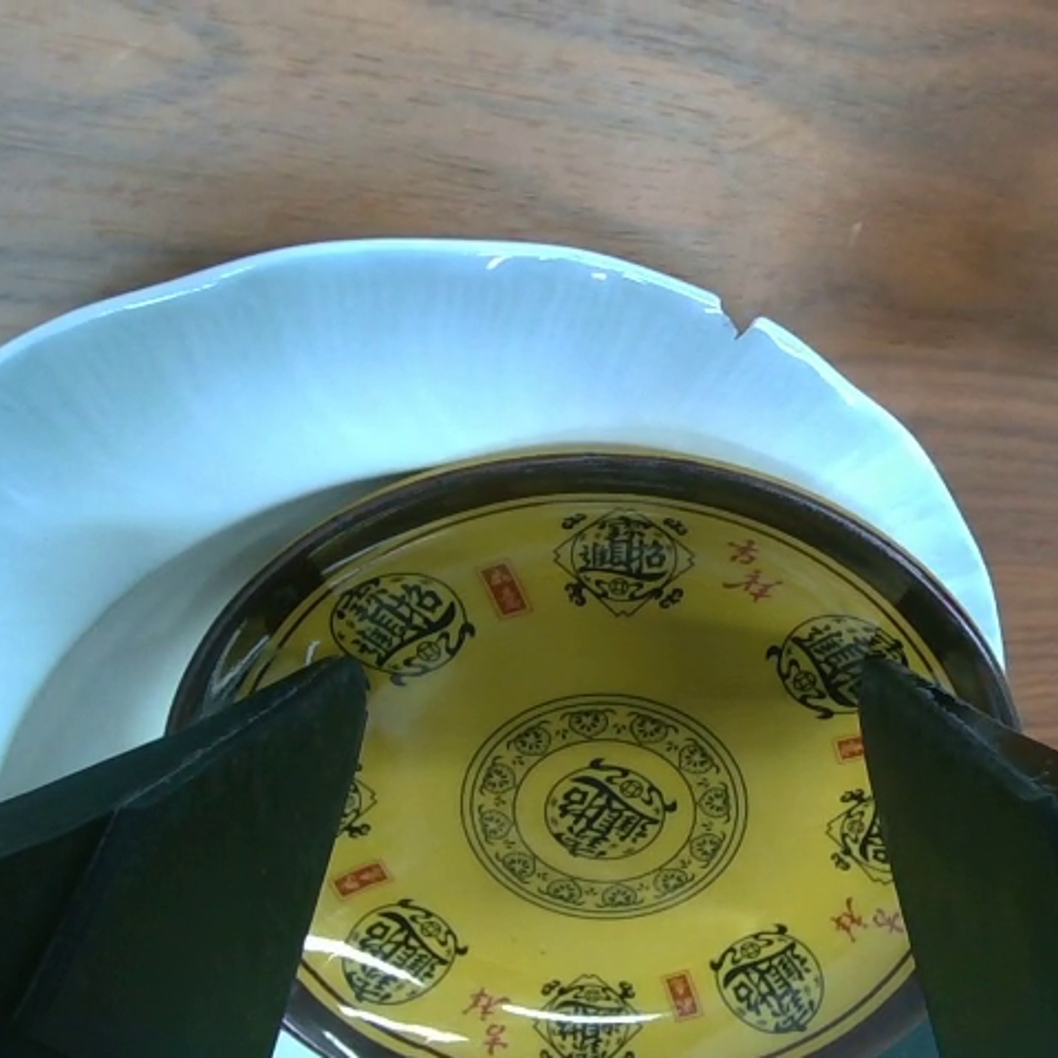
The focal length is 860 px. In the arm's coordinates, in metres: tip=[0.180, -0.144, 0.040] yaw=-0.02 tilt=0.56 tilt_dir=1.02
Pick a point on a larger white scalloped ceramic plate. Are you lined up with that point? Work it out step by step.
Larger white scalloped ceramic plate: pixel (137, 450)
Spot straight below the gripper: (604, 667)
Gap right in the image ≈ -0.063 m
Gap up in the image ≈ 0.047 m
Image right, in the arm's axes = (cos(yaw), sin(yaw)) = (cos(-0.02), sin(-0.02)) = (1.000, -0.020)
Image up, in the arm's axes = (-sin(yaw), cos(yaw)) = (0.020, 1.000)
Move = gap right * image right + gap up * image up = -0.063 * (1.000, -0.020) + 0.047 * (0.020, 1.000) = (-0.062, 0.048) m
Target = tip + move = (0.180, -0.144) + (-0.062, 0.048) = (0.118, -0.096) m
Length of the move = sqrt((-0.062)^2 + 0.048^2) = 0.078 m
Lined up (within 0.02 m)? 0.078 >= 0.02, so no
